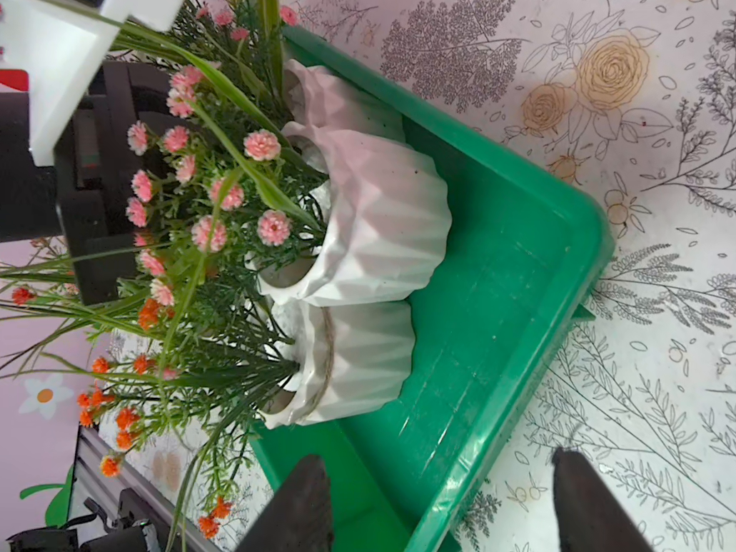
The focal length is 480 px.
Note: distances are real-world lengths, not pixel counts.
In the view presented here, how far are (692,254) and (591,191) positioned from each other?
0.06 metres

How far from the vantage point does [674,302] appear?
0.21m

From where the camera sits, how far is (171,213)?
0.20 meters

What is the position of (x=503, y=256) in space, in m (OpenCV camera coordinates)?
(0.082, -0.012, 0.279)

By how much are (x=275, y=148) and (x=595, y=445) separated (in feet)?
0.66

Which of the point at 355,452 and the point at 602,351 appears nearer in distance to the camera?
the point at 602,351

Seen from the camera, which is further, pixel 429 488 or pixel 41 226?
pixel 429 488

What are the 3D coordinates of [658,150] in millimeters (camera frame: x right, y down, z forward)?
(144, -58, 214)

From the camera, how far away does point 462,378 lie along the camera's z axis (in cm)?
30.0

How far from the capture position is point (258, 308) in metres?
0.29

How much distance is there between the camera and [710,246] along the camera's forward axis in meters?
0.20

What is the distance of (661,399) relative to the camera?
0.707ft

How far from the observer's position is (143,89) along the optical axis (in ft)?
0.65

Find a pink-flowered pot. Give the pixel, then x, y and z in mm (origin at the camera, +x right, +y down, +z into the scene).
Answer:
[375,222], at (5, -24, 224)

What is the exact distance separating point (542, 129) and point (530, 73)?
3.5 centimetres

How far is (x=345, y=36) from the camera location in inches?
15.86

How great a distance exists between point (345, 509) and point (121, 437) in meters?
0.15
